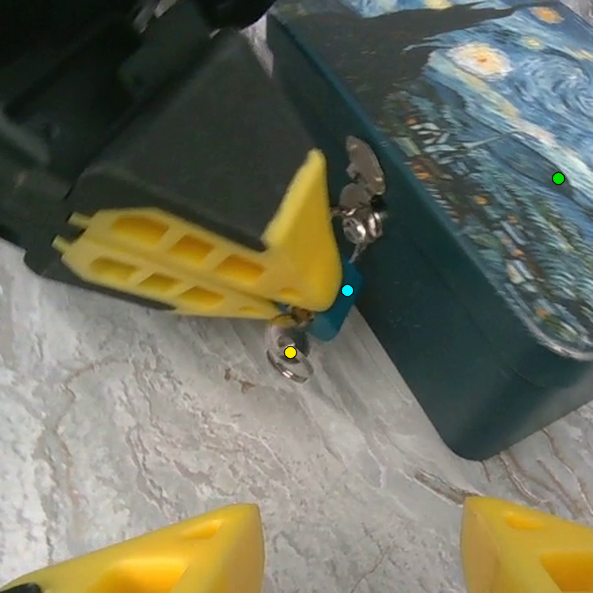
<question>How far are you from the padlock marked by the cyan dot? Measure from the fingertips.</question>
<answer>7.9 cm</answer>
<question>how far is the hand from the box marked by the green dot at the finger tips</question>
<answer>11.7 cm</answer>
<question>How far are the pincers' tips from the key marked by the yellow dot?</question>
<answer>6.0 cm</answer>
